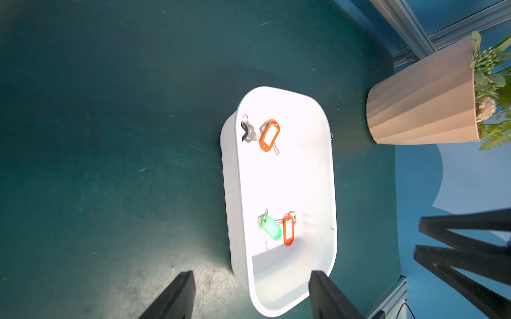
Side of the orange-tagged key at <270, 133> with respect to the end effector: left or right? From what I can see, right.
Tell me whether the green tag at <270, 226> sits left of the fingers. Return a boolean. False
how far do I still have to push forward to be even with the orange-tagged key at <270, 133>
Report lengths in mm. Roughly 197 mm.
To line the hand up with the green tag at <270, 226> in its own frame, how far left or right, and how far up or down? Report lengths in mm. It's 27 mm right and 110 mm down.
